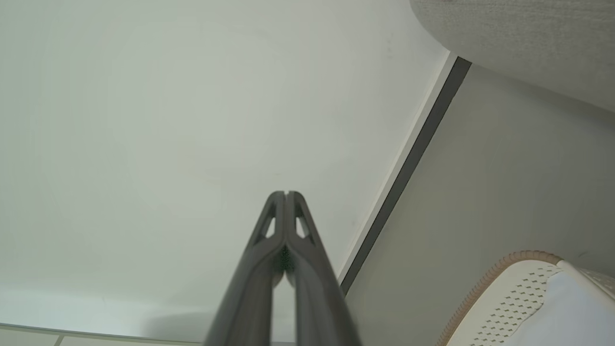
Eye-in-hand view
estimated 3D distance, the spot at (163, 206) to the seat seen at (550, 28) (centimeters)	83
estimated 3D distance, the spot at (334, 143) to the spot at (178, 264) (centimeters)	63
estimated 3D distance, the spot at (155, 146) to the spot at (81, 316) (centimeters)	79
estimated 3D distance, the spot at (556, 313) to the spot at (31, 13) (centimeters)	102
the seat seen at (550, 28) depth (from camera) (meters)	0.21
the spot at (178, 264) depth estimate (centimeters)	90
